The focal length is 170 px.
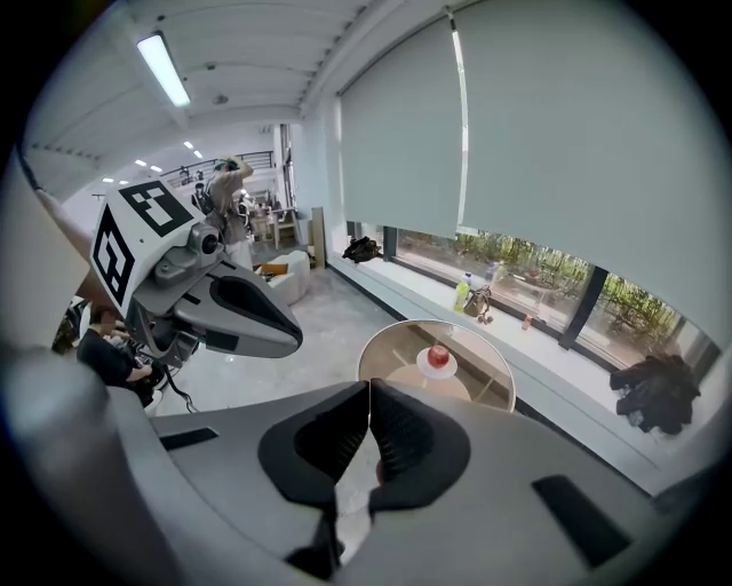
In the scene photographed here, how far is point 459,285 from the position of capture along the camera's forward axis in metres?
1.12

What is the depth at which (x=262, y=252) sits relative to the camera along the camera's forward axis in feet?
12.14

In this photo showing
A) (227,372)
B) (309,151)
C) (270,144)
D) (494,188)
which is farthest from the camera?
(270,144)

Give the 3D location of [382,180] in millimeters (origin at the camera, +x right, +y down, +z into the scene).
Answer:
(166, -1250, 1680)

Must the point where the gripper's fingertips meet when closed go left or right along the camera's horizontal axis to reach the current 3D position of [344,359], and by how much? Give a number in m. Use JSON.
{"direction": "left", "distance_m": 0.185}

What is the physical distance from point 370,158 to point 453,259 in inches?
58.92

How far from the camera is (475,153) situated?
0.86 meters

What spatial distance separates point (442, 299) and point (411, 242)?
2.977 ft

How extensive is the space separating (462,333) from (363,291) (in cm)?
162.4

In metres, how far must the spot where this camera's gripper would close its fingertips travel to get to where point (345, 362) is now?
1.39

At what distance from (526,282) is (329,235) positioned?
2.75 meters

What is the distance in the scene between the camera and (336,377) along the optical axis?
4.100ft

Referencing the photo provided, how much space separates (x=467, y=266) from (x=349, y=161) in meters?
2.08

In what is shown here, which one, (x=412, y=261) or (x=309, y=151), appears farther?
(x=309, y=151)

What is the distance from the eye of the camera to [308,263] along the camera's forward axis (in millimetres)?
2388

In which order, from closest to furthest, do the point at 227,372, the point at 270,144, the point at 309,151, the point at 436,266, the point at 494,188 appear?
the point at 494,188 → the point at 227,372 → the point at 436,266 → the point at 309,151 → the point at 270,144

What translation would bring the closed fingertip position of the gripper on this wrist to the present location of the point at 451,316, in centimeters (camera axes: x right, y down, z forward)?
(61.9, 10.7, 107.5)

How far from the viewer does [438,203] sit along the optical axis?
124.4 centimetres

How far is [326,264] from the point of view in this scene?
338.4 centimetres

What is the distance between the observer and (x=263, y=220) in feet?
14.91

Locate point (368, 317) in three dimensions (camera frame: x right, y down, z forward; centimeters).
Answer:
(1.6, 26.0, 192.5)

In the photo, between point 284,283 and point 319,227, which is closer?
point 284,283

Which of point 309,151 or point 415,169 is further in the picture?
point 309,151

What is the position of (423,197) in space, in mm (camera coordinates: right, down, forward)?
(489, -844, 1342)

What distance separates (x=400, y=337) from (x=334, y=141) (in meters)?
2.86

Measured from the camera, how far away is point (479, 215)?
3.321 ft

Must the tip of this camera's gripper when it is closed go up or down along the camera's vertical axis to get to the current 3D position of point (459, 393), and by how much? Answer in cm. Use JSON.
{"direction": "down", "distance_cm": 33.1}
